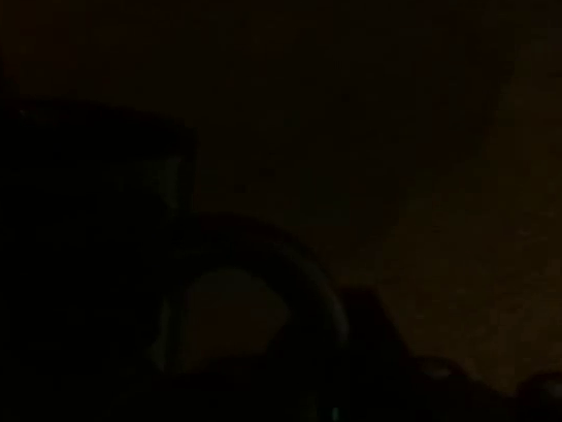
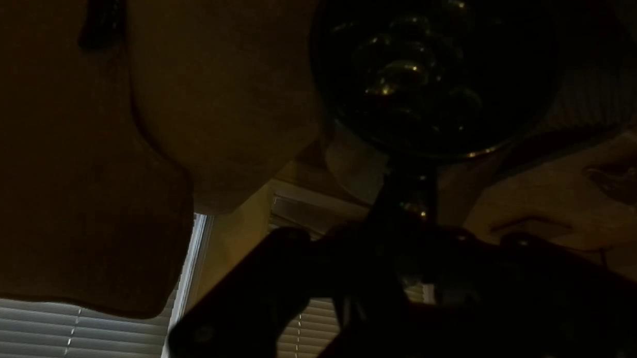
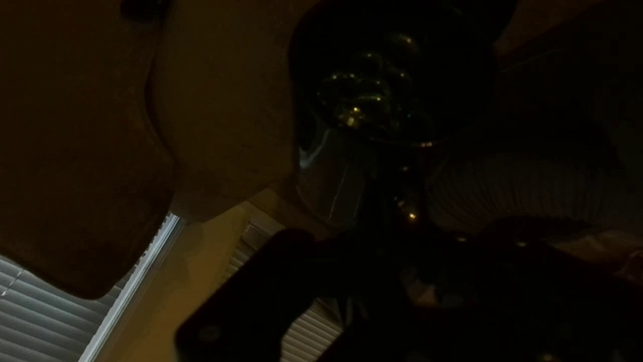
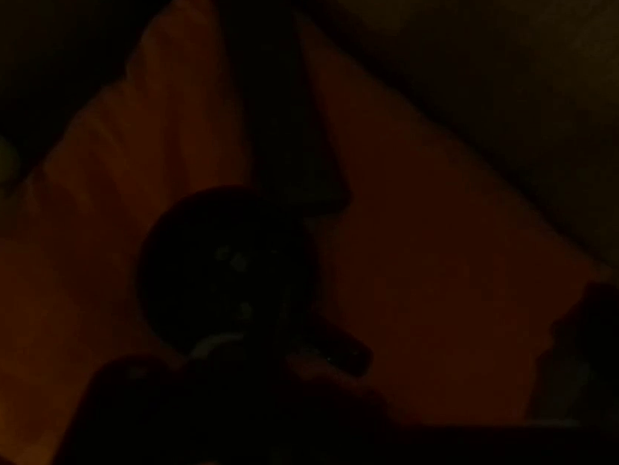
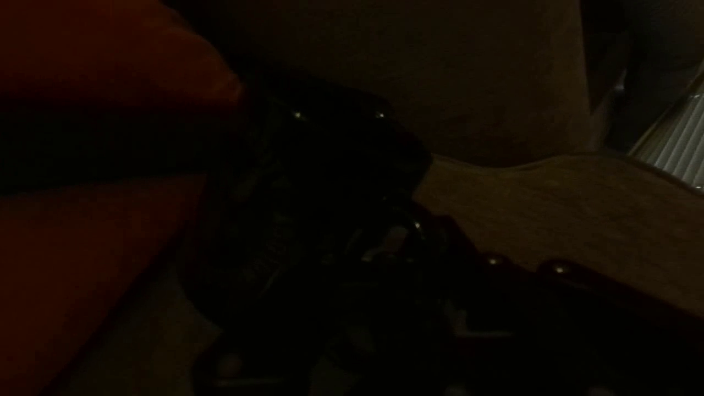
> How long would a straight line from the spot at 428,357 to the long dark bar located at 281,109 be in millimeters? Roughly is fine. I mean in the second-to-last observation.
196
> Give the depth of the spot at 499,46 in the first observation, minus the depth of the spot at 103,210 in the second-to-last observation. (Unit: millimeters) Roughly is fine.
60
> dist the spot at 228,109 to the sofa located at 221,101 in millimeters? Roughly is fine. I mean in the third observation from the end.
12
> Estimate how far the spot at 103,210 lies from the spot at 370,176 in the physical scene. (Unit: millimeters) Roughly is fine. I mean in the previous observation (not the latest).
177
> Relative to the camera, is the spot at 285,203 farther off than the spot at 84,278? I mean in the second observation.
yes
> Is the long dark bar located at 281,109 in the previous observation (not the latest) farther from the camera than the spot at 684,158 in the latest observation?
no
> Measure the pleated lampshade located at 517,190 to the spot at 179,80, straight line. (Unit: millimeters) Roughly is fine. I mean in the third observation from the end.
493
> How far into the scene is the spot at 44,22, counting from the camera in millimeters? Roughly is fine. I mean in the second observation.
414
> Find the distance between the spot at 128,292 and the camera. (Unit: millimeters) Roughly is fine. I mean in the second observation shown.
541
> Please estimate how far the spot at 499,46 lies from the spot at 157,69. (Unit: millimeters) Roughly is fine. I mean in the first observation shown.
168
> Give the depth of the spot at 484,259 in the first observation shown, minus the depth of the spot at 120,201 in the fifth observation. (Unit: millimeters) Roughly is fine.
138
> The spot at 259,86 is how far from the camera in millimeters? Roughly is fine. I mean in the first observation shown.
373
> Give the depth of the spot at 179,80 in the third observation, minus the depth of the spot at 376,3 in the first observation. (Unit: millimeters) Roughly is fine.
79
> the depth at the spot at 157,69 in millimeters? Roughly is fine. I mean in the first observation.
365
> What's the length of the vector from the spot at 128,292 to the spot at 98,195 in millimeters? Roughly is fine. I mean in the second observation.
151
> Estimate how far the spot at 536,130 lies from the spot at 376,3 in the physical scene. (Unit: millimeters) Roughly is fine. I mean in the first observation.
109
